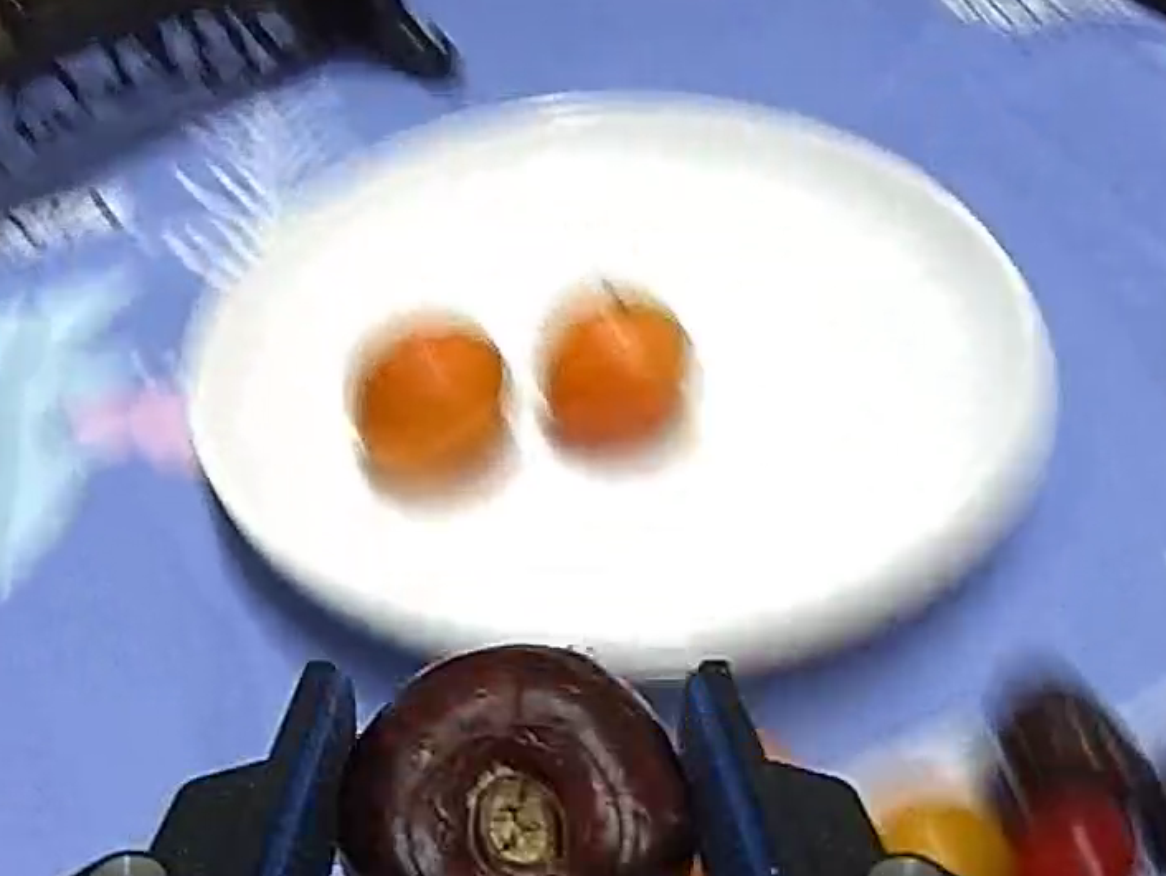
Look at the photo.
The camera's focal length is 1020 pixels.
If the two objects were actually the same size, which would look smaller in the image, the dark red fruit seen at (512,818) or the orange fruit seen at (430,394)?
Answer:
the orange fruit
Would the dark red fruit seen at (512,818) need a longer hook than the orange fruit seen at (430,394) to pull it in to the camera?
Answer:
no
